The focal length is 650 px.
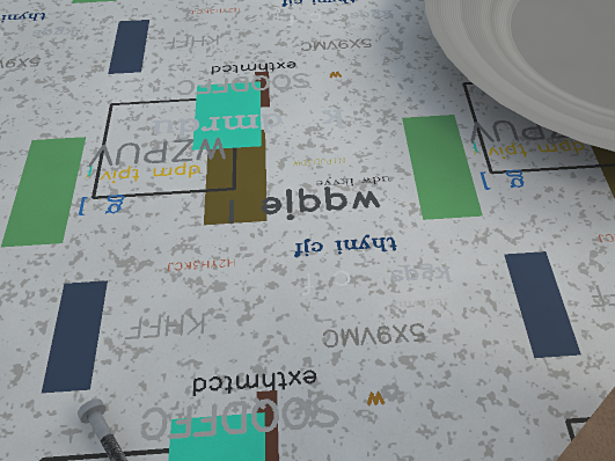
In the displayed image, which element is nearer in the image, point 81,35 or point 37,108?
point 37,108

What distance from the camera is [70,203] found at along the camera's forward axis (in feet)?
0.803

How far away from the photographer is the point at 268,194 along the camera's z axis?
244 mm

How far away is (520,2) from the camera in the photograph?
307 millimetres

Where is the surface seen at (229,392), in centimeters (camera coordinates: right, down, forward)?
(-2.3, 4.8, 19.6)

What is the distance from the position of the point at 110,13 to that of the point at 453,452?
25.6cm

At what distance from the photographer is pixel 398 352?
0.202 metres

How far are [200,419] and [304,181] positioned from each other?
0.098m

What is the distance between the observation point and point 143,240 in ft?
0.764

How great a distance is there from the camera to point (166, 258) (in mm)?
227

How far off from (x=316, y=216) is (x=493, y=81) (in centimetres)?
8.9

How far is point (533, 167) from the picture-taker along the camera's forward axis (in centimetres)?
24.7

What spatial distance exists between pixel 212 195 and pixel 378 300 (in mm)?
76

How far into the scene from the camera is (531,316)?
8.17 inches

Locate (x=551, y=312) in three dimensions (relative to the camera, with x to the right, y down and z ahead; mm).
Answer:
(79, 26, 208)
